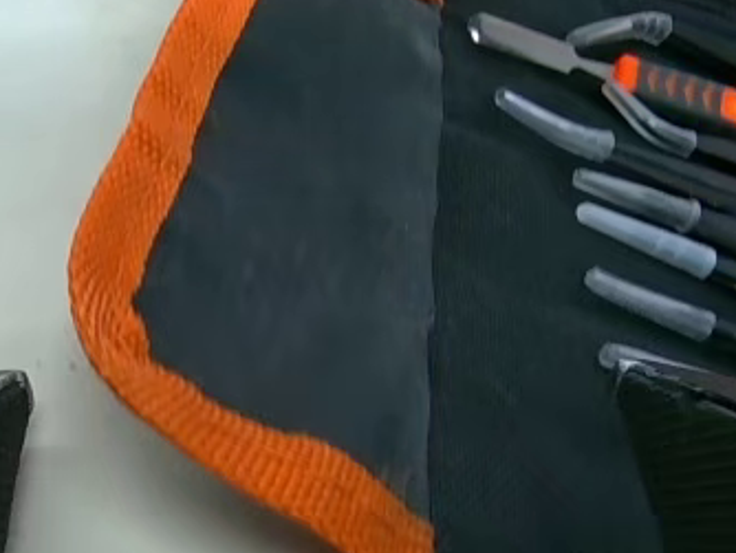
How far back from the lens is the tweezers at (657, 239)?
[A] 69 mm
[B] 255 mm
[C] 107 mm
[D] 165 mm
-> D
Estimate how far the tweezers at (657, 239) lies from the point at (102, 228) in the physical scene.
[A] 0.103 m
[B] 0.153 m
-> A
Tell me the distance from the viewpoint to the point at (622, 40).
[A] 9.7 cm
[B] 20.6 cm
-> B
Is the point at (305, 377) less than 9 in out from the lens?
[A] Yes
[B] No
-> A
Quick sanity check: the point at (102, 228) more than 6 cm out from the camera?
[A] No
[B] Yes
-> B
